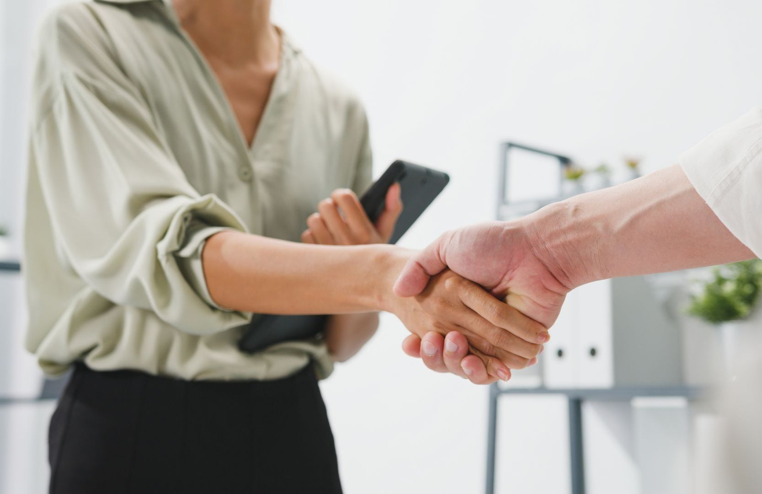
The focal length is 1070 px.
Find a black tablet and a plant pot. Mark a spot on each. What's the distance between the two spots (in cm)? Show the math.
Black tablet: pixel (372, 205), depth ≈ 107.6 cm
Plant pot: pixel (732, 345), depth ≈ 196.2 cm
Offset across the image ≈ 69.1 cm
Depth offset = 196.2 − 107.6 = 88.6 cm
Distance = √(offset across the image² + depth offset²) = √(69.1² + 88.6²) = 112.4 cm
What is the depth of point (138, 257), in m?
0.930
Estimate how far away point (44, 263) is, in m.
1.012
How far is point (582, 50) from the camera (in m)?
2.466
